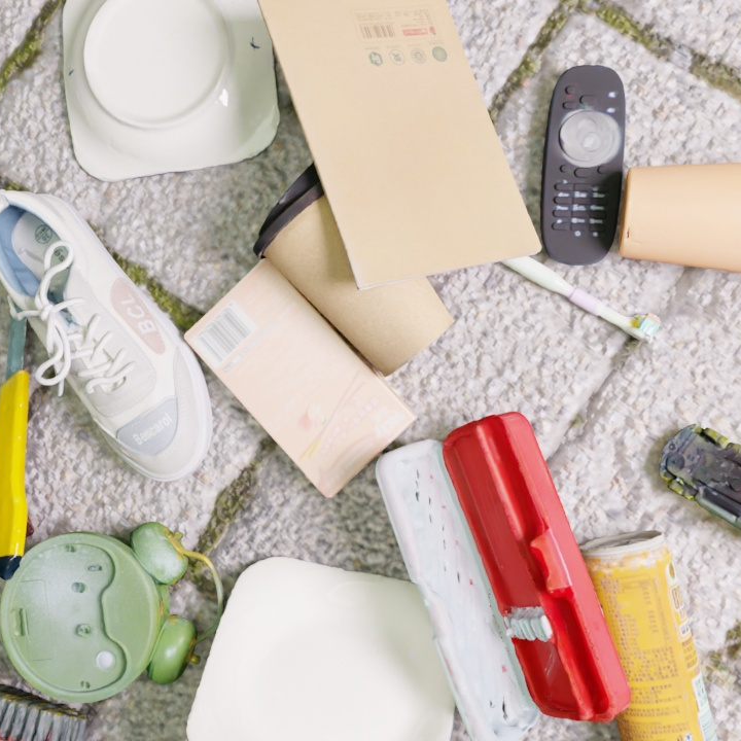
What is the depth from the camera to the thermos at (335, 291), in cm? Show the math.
Edge pixels: (279, 200), (425, 349)
True size across the view ~ 14.1 cm
Size in the image = sqrt((425 - 279)**2 + (349 - 200)**2) = 209 px
Focal length ~ 940 px
Distance = focal length * true size / size in the image = 940 * 14.1 / 209 = 63.4 cm
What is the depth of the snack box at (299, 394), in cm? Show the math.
Edge pixels: (223, 296), (374, 459)
True size across the view ~ 15.7 cm
Size in the image = sqrt((374 - 223)**2 + (459 - 296)**2) = 222 px
Distance = focal length * true size / size in the image = 940 * 15.7 / 222 = 66.5 cm
